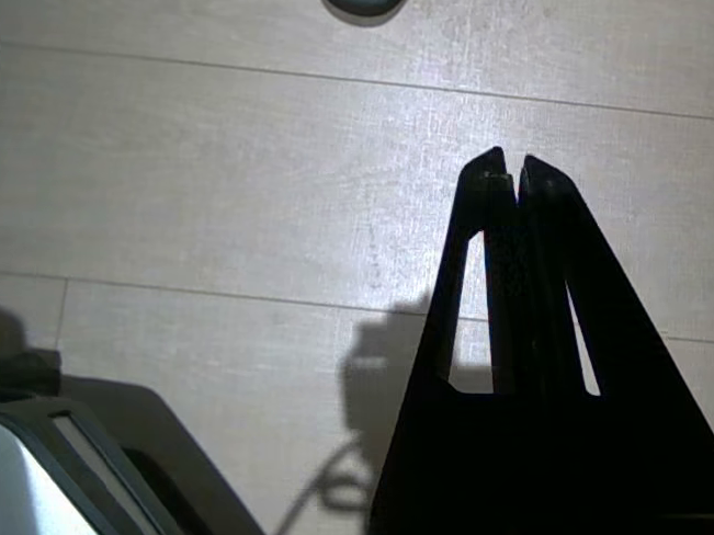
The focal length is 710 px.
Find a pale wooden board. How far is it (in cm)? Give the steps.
Position in the image: (211, 179)
Edges: (405, 301), (427, 90)
Size in pixels = sqrt((427 - 405)**2 + (301 - 90)**2) = 212 px
Actual size ~ 18.2 cm
Distance from the camera = focal length * actual size / size in pixels = 710 * 18.2 / 212 = 61.0 cm
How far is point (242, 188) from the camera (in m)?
0.600
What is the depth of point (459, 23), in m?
0.625
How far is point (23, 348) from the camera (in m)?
0.578
